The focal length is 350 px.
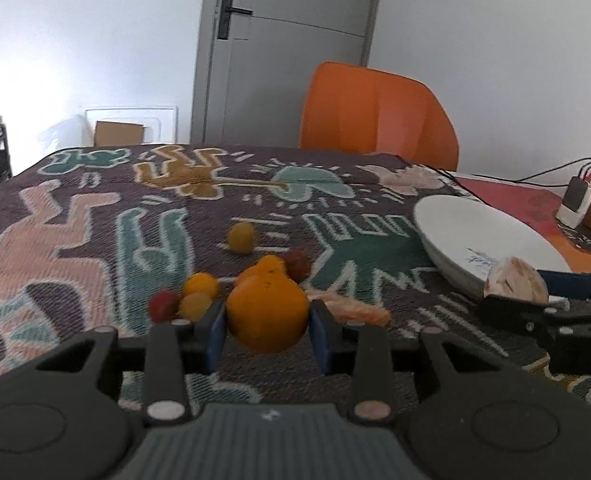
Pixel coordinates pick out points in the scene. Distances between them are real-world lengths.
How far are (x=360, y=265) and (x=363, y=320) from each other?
8.6 centimetres

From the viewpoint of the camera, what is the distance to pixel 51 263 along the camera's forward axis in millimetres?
236

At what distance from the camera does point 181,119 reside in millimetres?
1587

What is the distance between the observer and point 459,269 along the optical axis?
0.909ft

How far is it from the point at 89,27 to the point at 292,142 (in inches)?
47.73

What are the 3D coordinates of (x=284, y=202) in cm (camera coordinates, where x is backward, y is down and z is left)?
(-40.7, -4.3, 1.3)

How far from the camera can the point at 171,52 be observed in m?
1.399

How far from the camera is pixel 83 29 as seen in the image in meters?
1.187

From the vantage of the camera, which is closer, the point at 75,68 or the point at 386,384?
the point at 386,384

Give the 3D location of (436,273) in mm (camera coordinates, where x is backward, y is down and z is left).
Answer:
(-329, 34, -140)

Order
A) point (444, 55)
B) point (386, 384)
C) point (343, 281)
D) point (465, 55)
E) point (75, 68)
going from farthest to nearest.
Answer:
point (75, 68)
point (444, 55)
point (465, 55)
point (343, 281)
point (386, 384)

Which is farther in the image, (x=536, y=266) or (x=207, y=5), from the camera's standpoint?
(x=207, y=5)

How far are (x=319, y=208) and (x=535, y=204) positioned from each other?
554 mm

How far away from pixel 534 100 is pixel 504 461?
3.792 ft

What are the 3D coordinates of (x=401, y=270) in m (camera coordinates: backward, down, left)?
(-0.323, 0.029, -0.100)

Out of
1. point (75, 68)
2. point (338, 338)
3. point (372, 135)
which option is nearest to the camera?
point (338, 338)

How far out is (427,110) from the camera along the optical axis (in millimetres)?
885

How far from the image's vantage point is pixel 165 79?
146.1 centimetres

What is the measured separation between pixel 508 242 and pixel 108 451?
18.03 inches

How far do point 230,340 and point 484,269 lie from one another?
279mm

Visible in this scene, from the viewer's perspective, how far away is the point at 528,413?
0.172ft

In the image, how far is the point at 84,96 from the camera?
1.361m

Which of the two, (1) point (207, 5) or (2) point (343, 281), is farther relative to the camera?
(1) point (207, 5)
